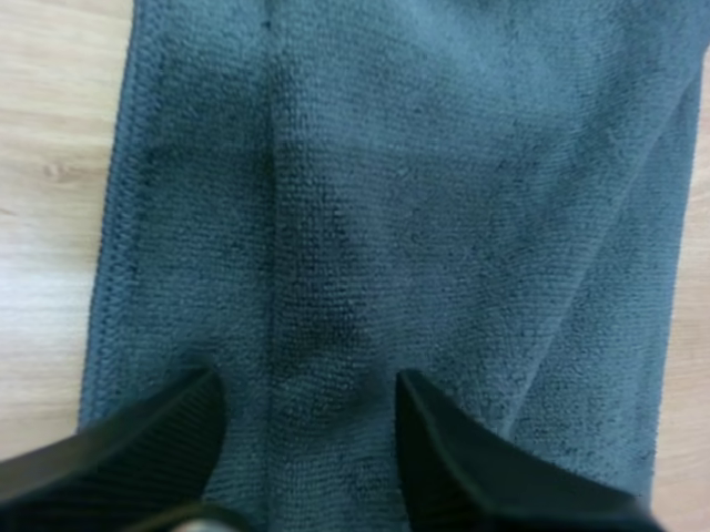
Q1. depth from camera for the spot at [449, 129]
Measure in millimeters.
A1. 138 mm

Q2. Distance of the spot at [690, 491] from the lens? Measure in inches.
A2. 7.8 in

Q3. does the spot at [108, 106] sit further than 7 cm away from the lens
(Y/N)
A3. Y

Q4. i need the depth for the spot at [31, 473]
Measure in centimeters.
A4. 6.4 cm

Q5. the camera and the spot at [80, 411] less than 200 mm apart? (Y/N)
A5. Y

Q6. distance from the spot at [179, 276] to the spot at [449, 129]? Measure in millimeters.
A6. 94 mm

